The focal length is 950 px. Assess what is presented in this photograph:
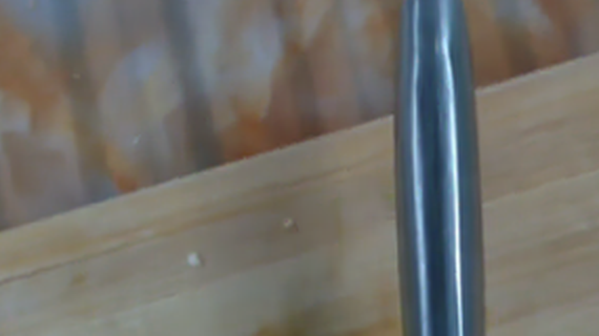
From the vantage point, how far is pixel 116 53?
14.72 inches

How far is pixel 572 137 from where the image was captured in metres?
0.313

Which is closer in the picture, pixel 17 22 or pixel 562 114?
pixel 562 114

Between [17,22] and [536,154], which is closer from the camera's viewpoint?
[536,154]

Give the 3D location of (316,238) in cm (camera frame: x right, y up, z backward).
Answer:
(0.6, -2.4, -32.6)

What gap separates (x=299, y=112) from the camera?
1.160ft

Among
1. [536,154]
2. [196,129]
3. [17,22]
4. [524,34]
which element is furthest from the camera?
[17,22]

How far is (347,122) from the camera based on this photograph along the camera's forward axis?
0.349m

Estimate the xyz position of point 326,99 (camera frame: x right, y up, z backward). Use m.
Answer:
(0.010, 0.025, -0.352)

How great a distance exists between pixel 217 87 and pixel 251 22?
1.09 inches

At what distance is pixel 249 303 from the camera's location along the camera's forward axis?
0.327 meters

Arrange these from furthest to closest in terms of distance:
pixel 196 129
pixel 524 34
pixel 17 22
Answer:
pixel 17 22, pixel 196 129, pixel 524 34

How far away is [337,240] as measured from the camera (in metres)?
0.324

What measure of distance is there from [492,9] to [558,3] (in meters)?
0.024

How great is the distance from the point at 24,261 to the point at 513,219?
0.554 ft

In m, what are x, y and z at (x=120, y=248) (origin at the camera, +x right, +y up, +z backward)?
(-0.060, -0.028, -0.341)

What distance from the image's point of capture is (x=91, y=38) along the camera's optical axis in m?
0.377

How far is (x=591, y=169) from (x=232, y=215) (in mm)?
124

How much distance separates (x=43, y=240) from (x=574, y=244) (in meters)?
0.183

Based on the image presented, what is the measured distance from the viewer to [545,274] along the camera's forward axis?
30.6 cm

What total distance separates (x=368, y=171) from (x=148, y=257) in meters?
0.081

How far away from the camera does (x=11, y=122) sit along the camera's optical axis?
378 mm
